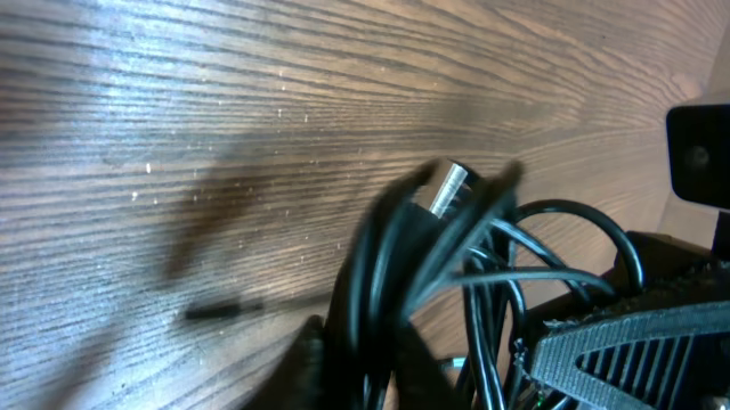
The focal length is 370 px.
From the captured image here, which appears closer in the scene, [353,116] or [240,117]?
[240,117]

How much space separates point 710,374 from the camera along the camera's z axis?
123 millimetres

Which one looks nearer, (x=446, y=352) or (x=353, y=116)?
(x=353, y=116)

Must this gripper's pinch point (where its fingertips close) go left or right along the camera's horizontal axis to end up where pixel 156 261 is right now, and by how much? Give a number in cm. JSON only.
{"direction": "left", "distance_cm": 7.7}

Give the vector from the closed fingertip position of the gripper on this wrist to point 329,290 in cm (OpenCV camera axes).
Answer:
(-1.9, 1.2, 10.5)

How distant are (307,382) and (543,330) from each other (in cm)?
9.2

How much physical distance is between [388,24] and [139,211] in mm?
134

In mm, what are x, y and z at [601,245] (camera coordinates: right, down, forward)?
(334, 57, 522)

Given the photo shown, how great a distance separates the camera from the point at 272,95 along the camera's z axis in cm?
14.8

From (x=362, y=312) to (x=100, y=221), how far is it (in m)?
0.097

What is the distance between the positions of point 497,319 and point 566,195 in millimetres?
295

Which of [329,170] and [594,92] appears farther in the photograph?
[594,92]

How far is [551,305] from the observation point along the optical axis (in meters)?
0.132

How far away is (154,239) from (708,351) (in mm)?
194

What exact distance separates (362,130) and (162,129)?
3.51 inches

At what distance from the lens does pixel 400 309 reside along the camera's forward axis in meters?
0.089

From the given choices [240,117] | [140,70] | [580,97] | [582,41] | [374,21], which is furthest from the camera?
[580,97]

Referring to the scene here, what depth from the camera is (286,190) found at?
0.165 meters

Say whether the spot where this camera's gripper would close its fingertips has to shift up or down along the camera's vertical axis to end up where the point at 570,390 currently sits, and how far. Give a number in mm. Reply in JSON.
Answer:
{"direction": "down", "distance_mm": 29}

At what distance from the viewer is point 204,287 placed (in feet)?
0.504

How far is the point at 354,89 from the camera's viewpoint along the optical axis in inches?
6.82

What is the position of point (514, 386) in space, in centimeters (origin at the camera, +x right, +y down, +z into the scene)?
(5.5, 6.7, 13.6)

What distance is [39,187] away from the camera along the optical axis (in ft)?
0.361

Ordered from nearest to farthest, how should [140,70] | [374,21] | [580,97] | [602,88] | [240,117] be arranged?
[140,70], [240,117], [374,21], [580,97], [602,88]

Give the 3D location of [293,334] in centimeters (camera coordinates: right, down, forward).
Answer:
(-3.8, 6.7, 19.3)

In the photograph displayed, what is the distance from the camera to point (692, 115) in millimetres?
142

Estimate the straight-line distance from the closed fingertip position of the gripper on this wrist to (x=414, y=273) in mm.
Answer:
21
